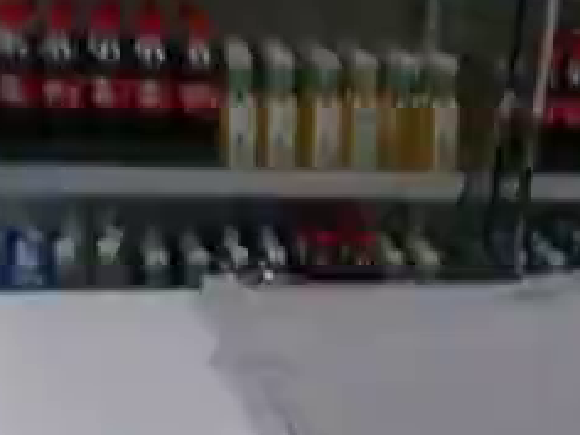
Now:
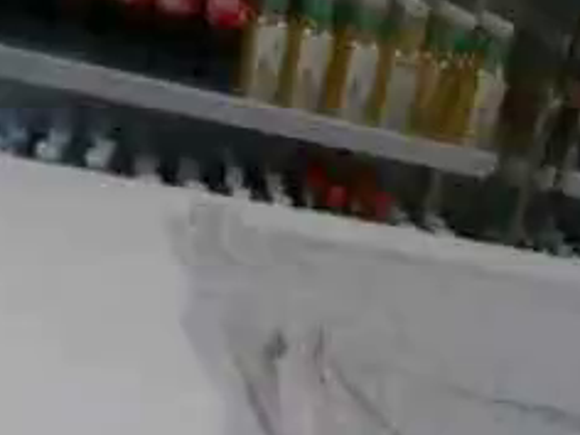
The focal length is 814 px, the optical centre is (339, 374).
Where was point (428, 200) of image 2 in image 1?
[410, 226]
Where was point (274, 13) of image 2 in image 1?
[240, 94]
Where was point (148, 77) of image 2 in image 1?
[141, 170]
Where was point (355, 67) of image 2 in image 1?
[321, 125]
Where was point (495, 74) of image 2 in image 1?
[447, 106]
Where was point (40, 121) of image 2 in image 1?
[54, 221]
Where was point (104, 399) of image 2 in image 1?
out of view
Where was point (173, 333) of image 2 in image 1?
[184, 415]
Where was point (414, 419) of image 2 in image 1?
out of view
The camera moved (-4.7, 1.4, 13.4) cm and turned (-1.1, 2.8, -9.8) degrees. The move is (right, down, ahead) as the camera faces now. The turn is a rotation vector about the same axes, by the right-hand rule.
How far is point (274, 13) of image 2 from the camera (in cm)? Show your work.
Same point in image 1: (240, 94)
Lens distortion: small
Without the rotation = (240, 94) rotated by (1.1, -2.8, 9.8) degrees = (250, 58)
Disparity in y = 58 − 13 = 45 px
Pixels from centre = 58 − 374 = -316 px
Depth = (focal length × move down − pixels from centre × move ahead) / disparity = (814 × 1.4 − (-316) × 13.4) / 45 = (1139.6 − (-4234.4)) / 45 = 5374 / 45 = 119.4 cm
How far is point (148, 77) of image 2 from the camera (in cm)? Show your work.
Same point in image 1: (141, 170)
Lens distortion: small
Without the rotation = (141, 170) rotated by (1.1, -2.8, 9.8) degrees = (137, 116)
Disparity in y = 116 − 77 = 39 px
Pixels from centre = 116 − 374 = -258 px
Depth = (focal length × move down − pixels from centre × move ahead) / disparity = (814 × 1.4 − (-258) × 13.4) / 39 = (1139.6 − (-3457.2)) / 39 = 4596.8 / 39 = 117.9 cm
